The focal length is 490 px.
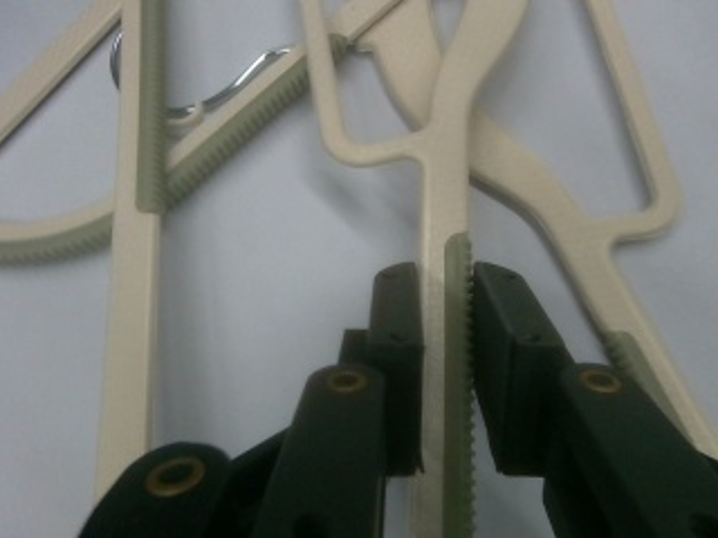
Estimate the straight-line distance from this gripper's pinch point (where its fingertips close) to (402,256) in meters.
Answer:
0.017

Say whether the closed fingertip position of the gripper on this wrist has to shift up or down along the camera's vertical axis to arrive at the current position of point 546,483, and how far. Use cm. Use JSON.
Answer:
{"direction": "down", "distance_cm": 2.6}

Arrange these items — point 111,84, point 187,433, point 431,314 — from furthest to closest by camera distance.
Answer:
1. point 111,84
2. point 187,433
3. point 431,314

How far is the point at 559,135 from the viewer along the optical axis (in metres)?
0.134

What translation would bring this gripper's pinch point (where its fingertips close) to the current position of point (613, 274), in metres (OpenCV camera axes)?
(0.046, -0.005, 0.007)

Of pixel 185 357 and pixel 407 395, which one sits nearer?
pixel 407 395

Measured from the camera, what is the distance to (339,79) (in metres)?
0.149

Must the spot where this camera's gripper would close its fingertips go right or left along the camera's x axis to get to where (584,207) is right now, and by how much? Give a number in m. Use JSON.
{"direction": "right", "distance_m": 0.043}

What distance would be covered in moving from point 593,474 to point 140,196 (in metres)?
0.107

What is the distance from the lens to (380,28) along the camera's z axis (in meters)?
0.149

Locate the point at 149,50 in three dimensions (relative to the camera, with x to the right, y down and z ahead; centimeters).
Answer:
(-6.3, -6.7, 15.3)

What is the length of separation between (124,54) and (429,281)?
0.120 meters

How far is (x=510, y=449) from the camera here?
0.072 metres

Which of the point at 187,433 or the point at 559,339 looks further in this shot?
the point at 187,433

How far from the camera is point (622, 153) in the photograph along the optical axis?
13.0cm

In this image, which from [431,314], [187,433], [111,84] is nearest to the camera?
[431,314]

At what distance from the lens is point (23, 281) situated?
5.53 inches

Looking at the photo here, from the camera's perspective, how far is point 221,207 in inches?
5.53

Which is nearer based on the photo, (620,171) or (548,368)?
(548,368)

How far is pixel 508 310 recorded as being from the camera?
0.077 m

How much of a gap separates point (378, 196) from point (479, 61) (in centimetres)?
4.3

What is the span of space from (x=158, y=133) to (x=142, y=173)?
1.9 cm

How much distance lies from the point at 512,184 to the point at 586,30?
0.198ft

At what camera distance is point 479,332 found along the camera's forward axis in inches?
3.34

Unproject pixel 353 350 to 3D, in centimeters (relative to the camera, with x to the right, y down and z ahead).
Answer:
(-0.1, 1.3, 8.0)

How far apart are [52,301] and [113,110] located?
0.199ft

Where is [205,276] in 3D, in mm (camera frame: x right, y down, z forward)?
(-41, 2, 134)
